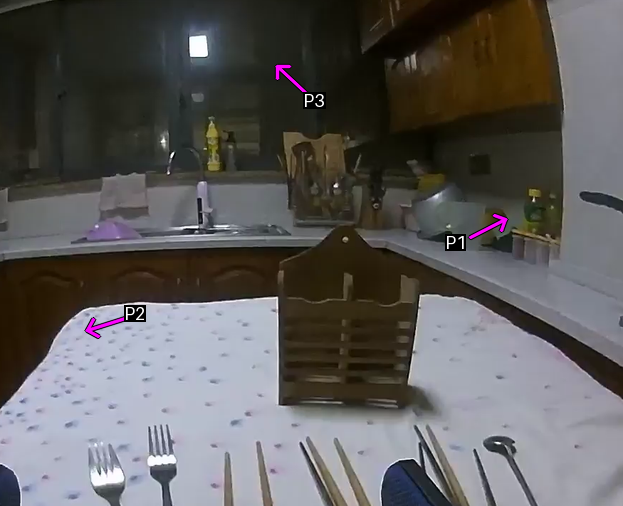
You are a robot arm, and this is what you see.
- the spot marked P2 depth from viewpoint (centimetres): 63.3
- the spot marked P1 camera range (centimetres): 163.9
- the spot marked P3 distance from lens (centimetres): 214.9
